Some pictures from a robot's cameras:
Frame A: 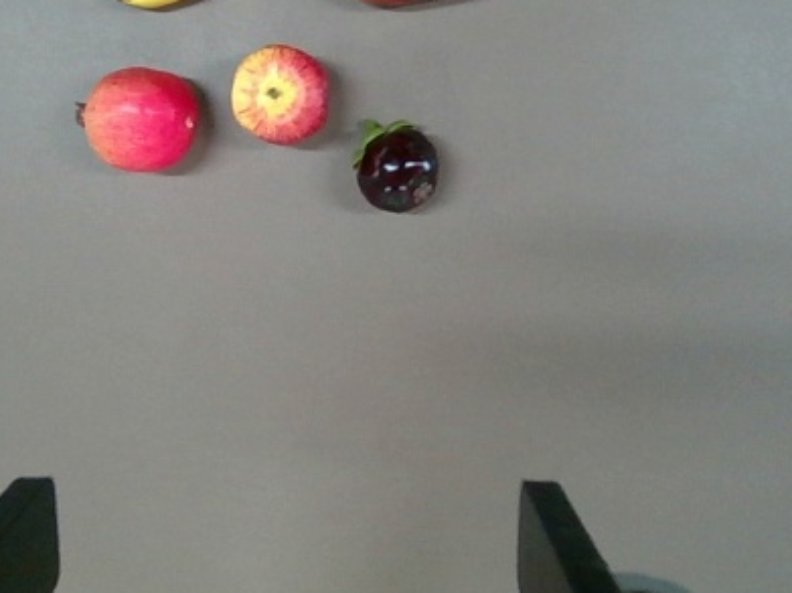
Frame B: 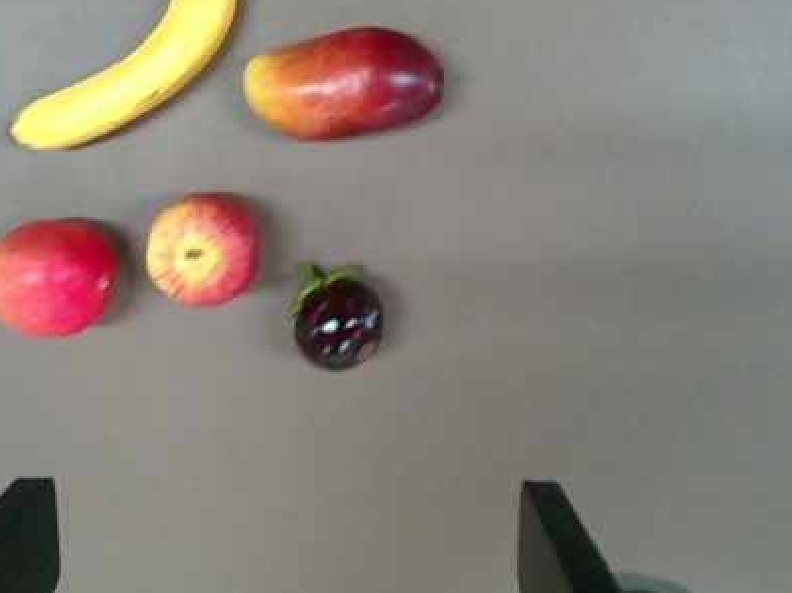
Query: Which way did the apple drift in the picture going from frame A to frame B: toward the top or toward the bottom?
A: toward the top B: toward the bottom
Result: B
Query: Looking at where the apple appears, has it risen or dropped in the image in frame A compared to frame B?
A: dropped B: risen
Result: B
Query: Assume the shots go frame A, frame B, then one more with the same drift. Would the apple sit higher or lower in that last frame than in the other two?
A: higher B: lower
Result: B
